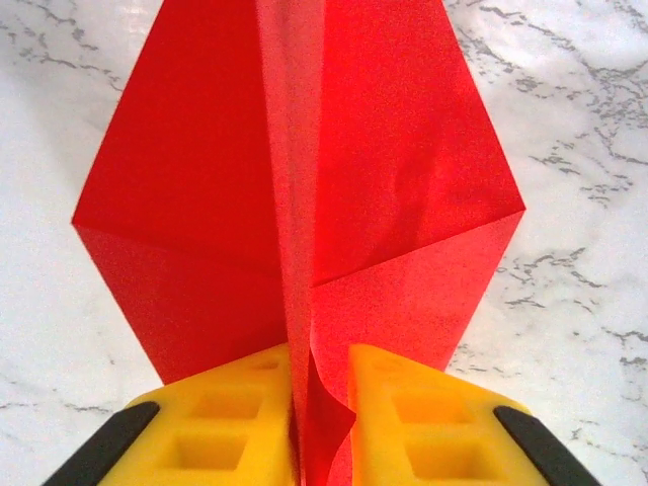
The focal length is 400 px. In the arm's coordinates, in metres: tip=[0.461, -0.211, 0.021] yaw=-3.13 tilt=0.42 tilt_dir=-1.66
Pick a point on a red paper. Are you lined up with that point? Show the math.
Red paper: pixel (250, 120)
Going straight down, the gripper lands at: (325, 356)
Offset right in the image ≈ -0.018 m
Offset up in the image ≈ 0.057 m
Image right, in the arm's axes = (cos(yaw), sin(yaw)) = (cos(-3.13), sin(-3.13)) = (-1.000, -0.012)
Image up, in the arm's axes = (-sin(yaw), cos(yaw)) = (0.012, -1.000)
Move = offset right × image right + offset up × image up = -0.018 × (-1.000, -0.012) + 0.057 × (0.012, -1.000) = (0.019, -0.057) m
New position = tip + move = (0.461, -0.211) + (0.019, -0.057) = (0.480, -0.268) m
Distance to move = √(0.019² + (-0.057)²) = 0.060 m
Lined up (within 0.02 m)? 0.060 ≥ 0.02, so no
